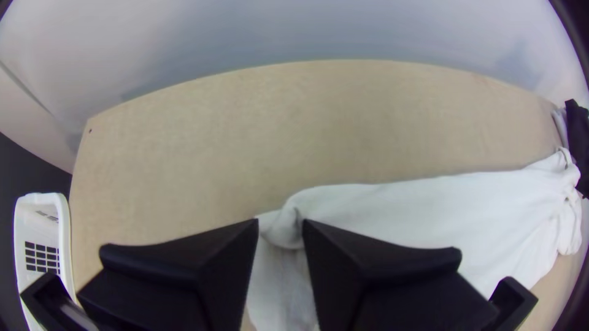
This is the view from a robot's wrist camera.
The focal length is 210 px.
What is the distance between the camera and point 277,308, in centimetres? 12.0
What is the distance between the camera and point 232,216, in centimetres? 15.2
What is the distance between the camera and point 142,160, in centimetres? 17.9
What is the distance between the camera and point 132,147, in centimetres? 18.6
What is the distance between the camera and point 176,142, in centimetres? 18.1
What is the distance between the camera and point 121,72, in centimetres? 29.0
